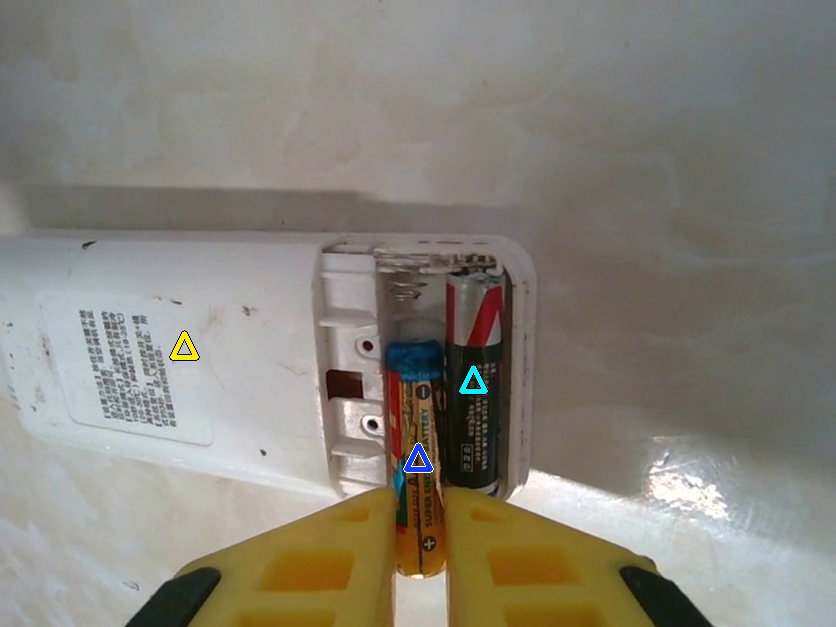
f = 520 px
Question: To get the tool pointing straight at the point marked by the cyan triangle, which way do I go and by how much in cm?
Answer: right: 0.9 centimetres and up: 2.5 centimetres

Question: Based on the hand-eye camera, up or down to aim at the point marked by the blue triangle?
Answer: up

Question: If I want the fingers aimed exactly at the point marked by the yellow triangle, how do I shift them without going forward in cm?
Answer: left: 4.7 centimetres and up: 2.4 centimetres

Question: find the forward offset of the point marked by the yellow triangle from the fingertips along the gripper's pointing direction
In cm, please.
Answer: 2.0 centimetres

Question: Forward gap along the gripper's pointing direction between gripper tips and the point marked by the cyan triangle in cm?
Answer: 0.6 centimetres

